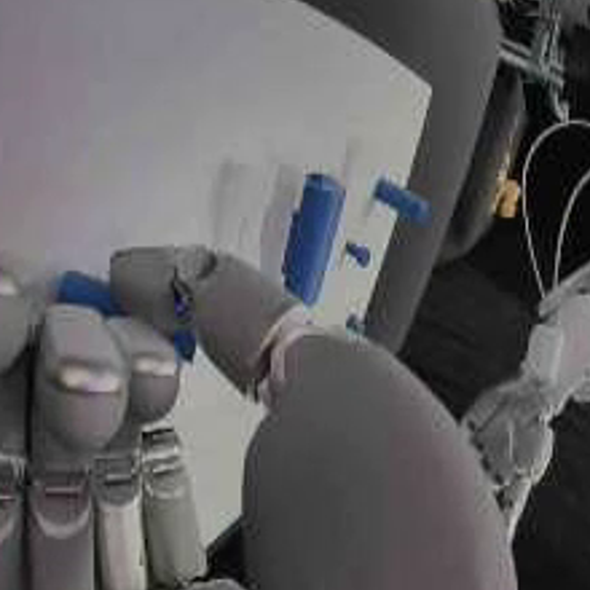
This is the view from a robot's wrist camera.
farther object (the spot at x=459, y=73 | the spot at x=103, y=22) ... The spot at x=459, y=73
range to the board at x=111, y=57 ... 101 millimeters
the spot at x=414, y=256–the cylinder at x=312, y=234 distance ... 398 millimeters
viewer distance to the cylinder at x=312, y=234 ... 198 millimeters
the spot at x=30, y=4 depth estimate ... 74 millimeters
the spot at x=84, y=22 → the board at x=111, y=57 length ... 14 millimeters
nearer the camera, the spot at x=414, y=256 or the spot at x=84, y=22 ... The spot at x=84, y=22
